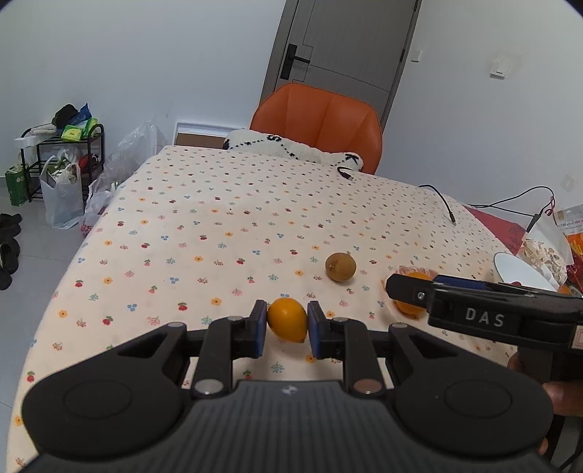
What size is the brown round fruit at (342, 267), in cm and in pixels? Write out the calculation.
True size: about 2.8 cm
Edges: (325, 267), (356, 267)
Size in pixels = 356 - 325 = 31 px
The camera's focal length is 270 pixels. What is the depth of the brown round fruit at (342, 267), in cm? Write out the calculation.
Depth = focal length * true size / size in pixels = 270 * 2.8 / 31 = 24.4 cm
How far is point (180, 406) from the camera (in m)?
0.05
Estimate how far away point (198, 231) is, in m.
0.26
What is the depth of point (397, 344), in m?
0.09
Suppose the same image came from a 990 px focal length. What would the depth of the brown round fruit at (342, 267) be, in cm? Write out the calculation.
Depth = focal length * true size / size in pixels = 990 * 2.8 / 31 = 89.4 cm
